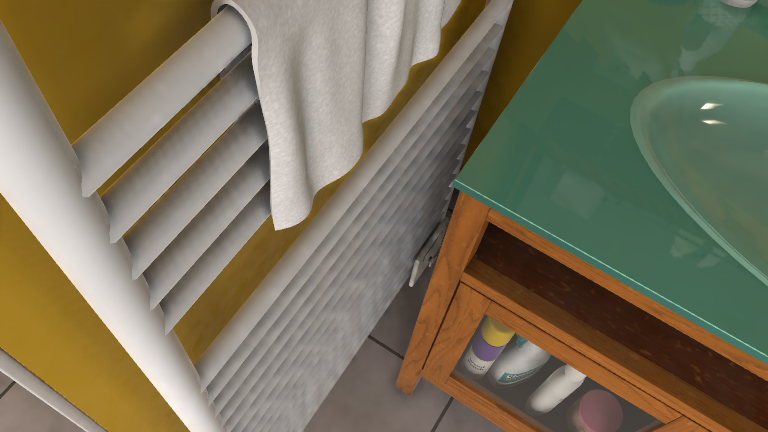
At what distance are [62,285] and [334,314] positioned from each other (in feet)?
1.752

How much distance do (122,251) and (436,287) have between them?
666 mm

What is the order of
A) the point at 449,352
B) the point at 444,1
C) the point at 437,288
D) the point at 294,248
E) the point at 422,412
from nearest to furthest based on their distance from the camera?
the point at 444,1, the point at 294,248, the point at 437,288, the point at 449,352, the point at 422,412

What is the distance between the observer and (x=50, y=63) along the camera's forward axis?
13.90 inches

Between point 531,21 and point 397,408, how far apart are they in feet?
2.774

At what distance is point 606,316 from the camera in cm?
90.2

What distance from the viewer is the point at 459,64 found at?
844 mm

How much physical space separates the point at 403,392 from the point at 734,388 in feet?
2.485

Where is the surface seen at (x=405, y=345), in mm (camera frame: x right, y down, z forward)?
(49, 296, 1536)

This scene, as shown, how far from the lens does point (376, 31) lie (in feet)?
1.692

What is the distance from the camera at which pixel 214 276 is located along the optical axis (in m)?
0.507

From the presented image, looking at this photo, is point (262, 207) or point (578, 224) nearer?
point (262, 207)

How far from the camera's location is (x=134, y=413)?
697 mm

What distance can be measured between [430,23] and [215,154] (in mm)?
269

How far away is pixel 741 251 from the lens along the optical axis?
0.839m

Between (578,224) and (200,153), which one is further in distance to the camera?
(578,224)

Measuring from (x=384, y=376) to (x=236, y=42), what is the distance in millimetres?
1219

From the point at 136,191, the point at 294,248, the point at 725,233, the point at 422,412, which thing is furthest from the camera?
the point at 422,412

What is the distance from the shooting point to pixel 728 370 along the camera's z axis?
0.878 m

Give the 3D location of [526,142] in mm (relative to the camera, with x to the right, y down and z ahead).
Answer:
(166, -86, 783)

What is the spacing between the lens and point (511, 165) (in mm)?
765

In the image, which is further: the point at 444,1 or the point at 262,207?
the point at 444,1

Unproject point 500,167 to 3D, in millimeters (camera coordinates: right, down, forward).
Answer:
(132, -55, 762)
